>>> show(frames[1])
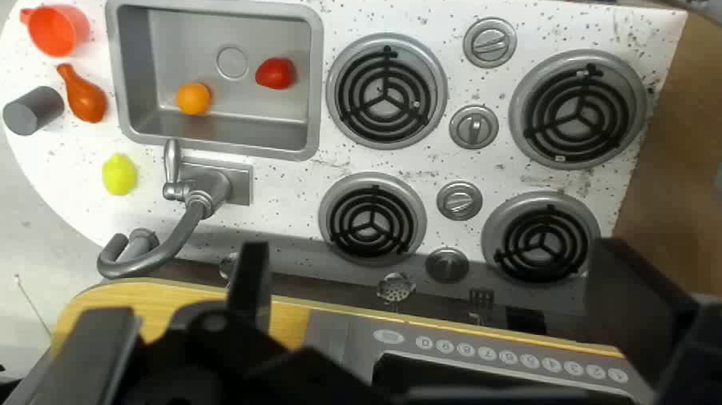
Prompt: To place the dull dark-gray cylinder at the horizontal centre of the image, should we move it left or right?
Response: Right

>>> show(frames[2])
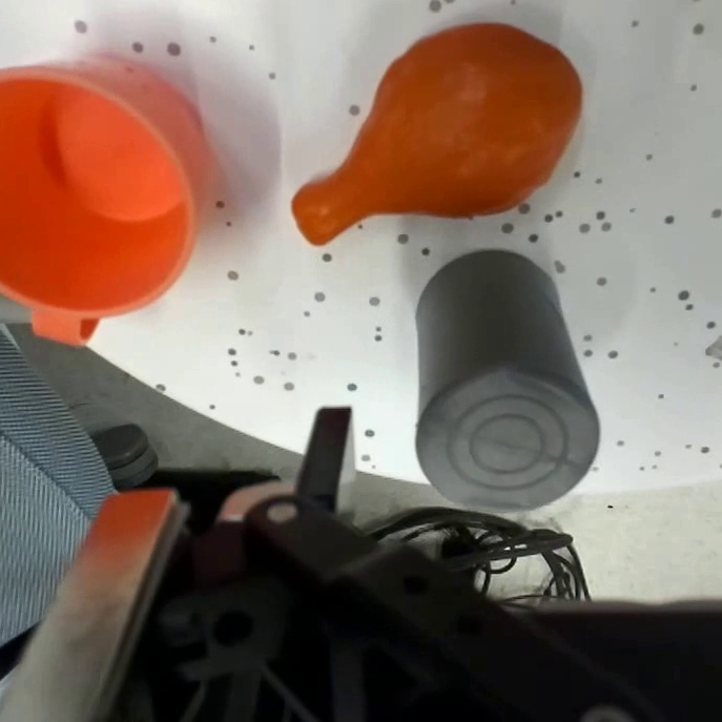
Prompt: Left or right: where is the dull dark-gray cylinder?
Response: Right

